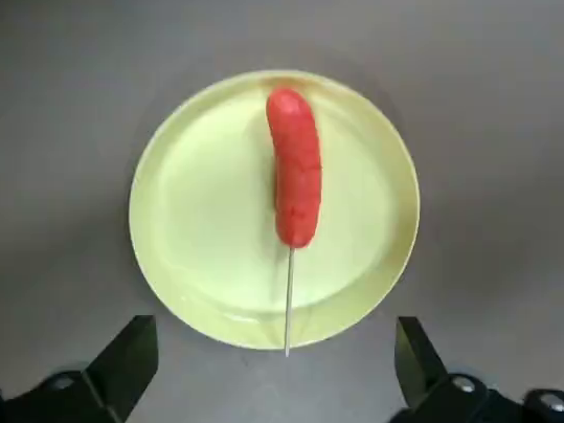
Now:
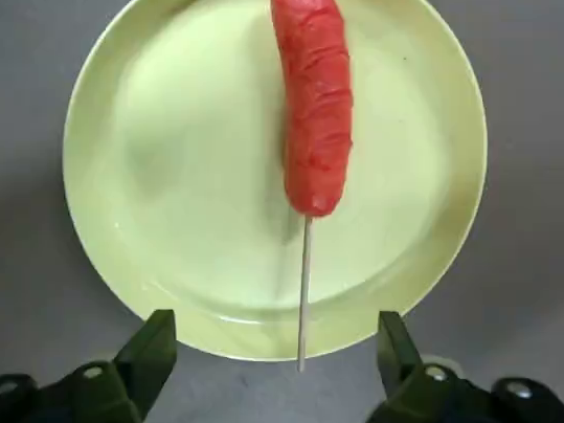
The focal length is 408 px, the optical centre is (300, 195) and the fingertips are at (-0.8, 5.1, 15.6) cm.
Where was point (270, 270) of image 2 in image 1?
[266, 283]
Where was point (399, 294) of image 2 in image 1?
[361, 301]
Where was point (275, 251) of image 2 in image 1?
[269, 270]
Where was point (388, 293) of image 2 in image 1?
[353, 300]
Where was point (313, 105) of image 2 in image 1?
[294, 175]
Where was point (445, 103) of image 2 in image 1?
[391, 169]
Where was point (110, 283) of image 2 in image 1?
[157, 291]
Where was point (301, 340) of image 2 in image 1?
[287, 335]
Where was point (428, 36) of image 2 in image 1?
[376, 127]
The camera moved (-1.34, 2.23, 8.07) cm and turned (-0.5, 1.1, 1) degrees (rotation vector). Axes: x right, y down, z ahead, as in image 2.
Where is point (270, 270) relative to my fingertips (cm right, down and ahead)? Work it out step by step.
In image 1: (266, 283)
Lens distortion: small, but the shift is too small to rely on once the turn is undone
Depth by eye ≈ 20.4 cm
Right of the camera = (x − centre x) × depth ÷ focal length = (270 − 300) × 20.4 ÷ 408 = -1.5 cm
Down from the camera = (y − centre y) × depth ÷ focal length = (270 − 195) × 20.4 ÷ 408 = 3.8 cm
Offset = (right, down, depth) − fingertips = (-1.5, 3.8, 20.4) − (-0.8, 5.1, 15.6) = (-0.7, -1.3, 4.8) cm
If I closed now, would that point be between the fingertips? no
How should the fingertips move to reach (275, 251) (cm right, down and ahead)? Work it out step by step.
In image 1: (269, 270)
Lens distortion: small
Corrected for the turn = (269, 270) rotated by (0.5, -1.1, -1) degrees = (262, 267)
Parallax in y = 267 − 251 = 16 px
Pixels from centre = 267 − 195 = 72 px
Depth = (focal length × move down − pixels from centre × move ahead) ÷ parallax = (408 × 2.23 − 72 × 8.07) ÷ 16 = (909.84 − 581.04) ÷ 16 = 328.8 ÷ 16 = 20.6 cm
Right of the camera = (x − centre x) × depth ÷ focal length = (275 − 300) × 20.6 ÷ 408 = -1.3 cm
Down from the camera = (y − centre y) × depth ÷ focal length = (251 − 195) × 20.6 ÷ 408 = 2.8 cm
Offset = (right, down, depth) − fingertips = (-1.3, 2.8, 20.6) − (-0.8, 5.1, 15.6) = (-0.5, -2.3, 5.0) cm
If I closed now, would that point be between the fingertips? no
